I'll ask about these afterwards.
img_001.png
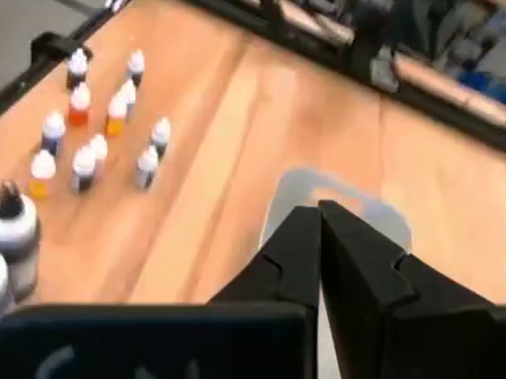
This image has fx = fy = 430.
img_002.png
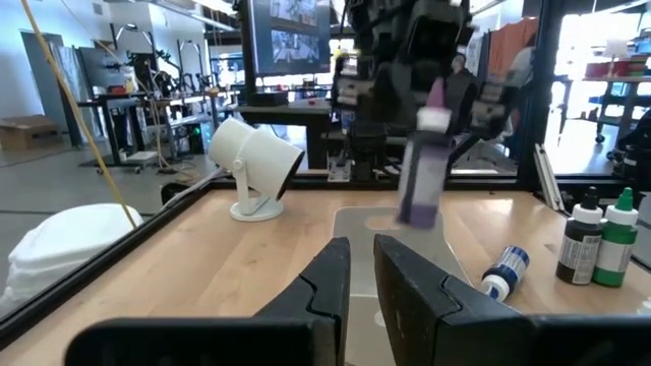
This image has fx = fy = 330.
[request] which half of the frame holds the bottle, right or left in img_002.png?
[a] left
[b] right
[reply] b
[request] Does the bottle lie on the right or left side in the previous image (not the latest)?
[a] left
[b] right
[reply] a
